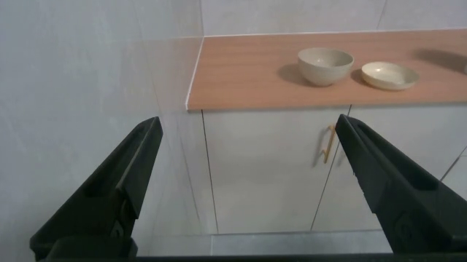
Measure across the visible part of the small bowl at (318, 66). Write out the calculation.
True size ≈ 12.5 cm
Edge pixels: (298, 66), (350, 66)
Apparent size = 350 - 298 = 52 px
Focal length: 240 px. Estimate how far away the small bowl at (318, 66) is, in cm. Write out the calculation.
Distance from the camera = focal length · true size / apparent size = 240 · 12.5 / 52 = 57.7 cm
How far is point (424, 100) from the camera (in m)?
0.597
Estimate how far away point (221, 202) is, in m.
0.852
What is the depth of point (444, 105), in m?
0.629
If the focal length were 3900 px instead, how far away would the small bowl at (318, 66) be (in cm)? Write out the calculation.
Distance from the camera = focal length · true size / apparent size = 3900 · 12.5 / 52 = 937.5 cm
